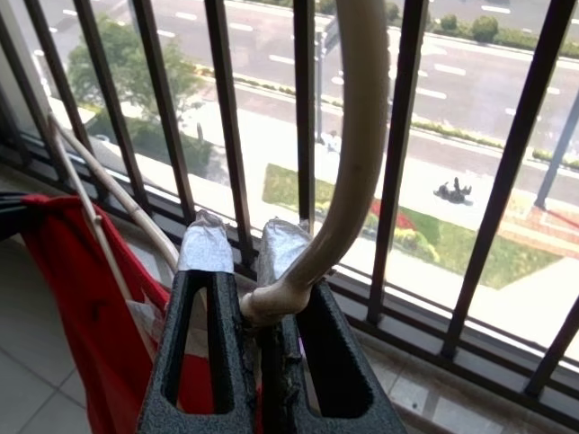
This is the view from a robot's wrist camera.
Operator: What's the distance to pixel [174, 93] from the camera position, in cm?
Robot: 97.0cm.
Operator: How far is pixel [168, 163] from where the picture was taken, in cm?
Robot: 113.9cm.
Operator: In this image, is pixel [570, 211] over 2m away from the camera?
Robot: No.
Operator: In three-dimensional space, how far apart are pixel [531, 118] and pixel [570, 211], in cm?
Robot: 14.7cm.
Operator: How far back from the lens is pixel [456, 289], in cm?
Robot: 92.2cm.
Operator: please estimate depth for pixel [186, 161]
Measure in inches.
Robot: 42.9in.
